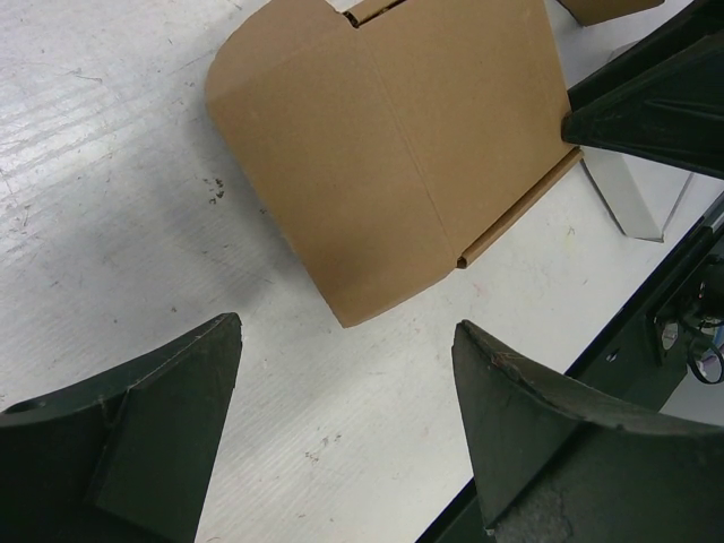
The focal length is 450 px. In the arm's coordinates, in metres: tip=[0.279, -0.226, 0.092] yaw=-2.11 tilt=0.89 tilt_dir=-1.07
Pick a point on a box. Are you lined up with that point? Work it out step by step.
Box: pixel (393, 129)
Where the gripper would land, going straight down: (264, 290)
Error right in the image ≈ 0.031 m
Error up in the image ≈ 0.070 m
Image right, in the arm's axes = (cos(yaw), sin(yaw)) = (cos(-2.11), sin(-2.11)) = (-0.513, -0.858)
Image up, in the arm's axes = (-sin(yaw), cos(yaw)) = (0.858, -0.513)
Move = error right × image right + error up × image up = 0.031 × (-0.513, -0.858) + 0.070 × (0.858, -0.513) = (0.044, -0.063) m
Goal = tip + move = (0.279, -0.226) + (0.044, -0.063) = (0.323, -0.289) m
Length of the move = √(0.044² + (-0.063)²) = 0.077 m
Lined up (within 0.02 m)? 0.077 ≥ 0.02, so no
